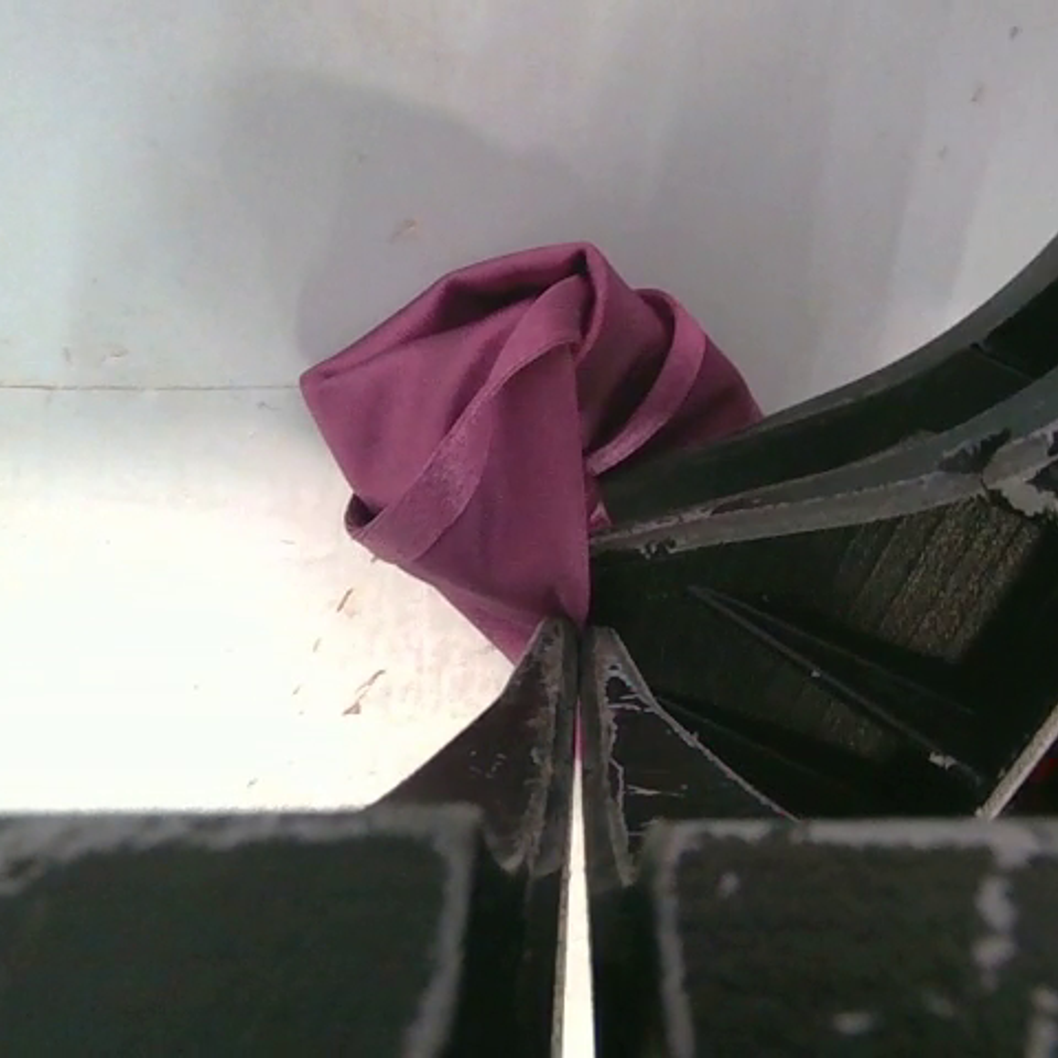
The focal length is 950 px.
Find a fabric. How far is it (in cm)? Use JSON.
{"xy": [541, 373], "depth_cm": 14.1}
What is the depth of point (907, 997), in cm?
3.0
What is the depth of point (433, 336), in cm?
16.0
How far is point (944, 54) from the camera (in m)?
0.201
